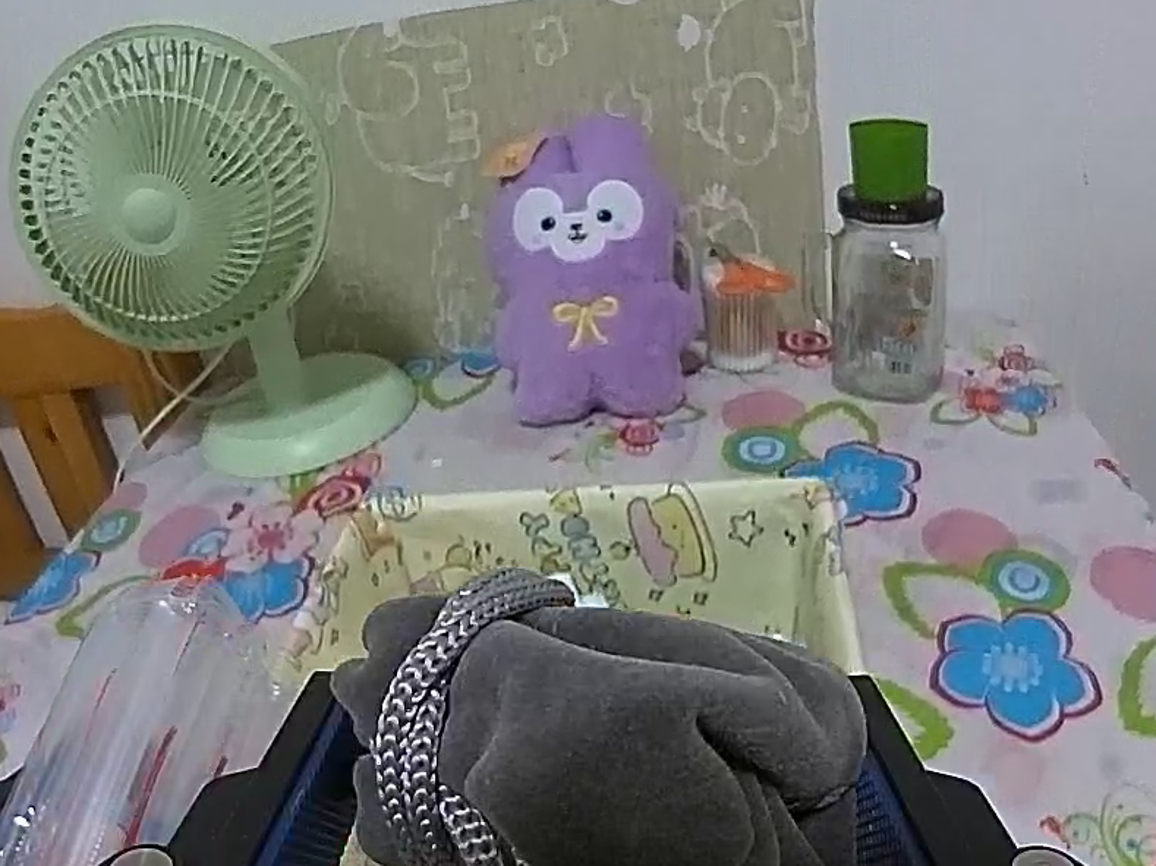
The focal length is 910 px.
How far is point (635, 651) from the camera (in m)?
0.092
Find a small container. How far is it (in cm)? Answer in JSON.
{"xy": [740, 309], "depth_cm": 63.2}
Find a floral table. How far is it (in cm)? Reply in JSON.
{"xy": [1021, 676], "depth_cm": 36.5}
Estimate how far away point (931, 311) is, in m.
0.560
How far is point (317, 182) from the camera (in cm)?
50.1
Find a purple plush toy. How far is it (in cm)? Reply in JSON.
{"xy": [589, 274], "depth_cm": 59.3}
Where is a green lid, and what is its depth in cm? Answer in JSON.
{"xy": [891, 161], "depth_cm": 51.9}
